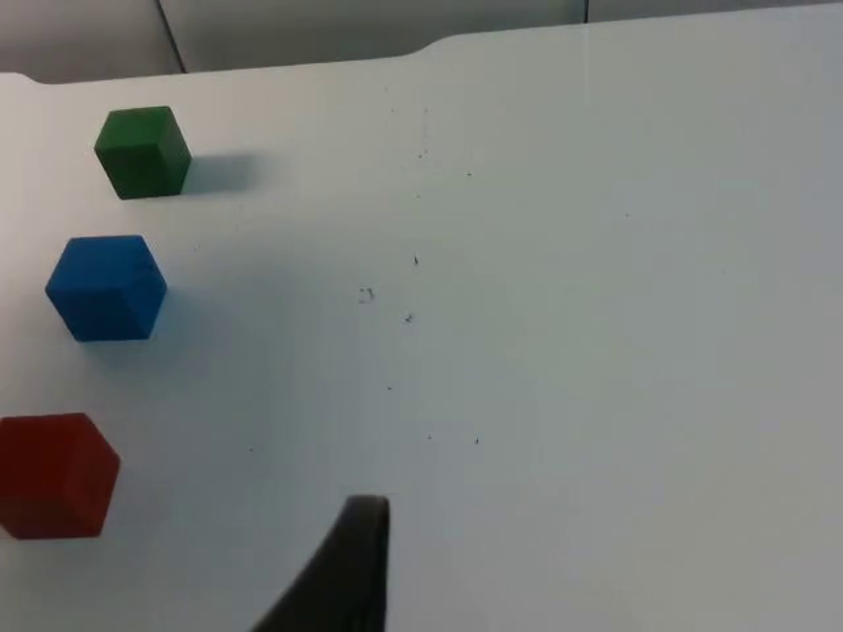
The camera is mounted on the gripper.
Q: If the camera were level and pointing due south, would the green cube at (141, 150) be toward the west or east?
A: east
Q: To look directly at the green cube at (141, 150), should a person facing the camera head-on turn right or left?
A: right
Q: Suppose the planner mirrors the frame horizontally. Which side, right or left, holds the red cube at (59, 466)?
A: right
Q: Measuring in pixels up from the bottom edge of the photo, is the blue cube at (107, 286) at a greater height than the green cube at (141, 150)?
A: no
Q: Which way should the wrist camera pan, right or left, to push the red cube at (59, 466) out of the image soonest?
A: right
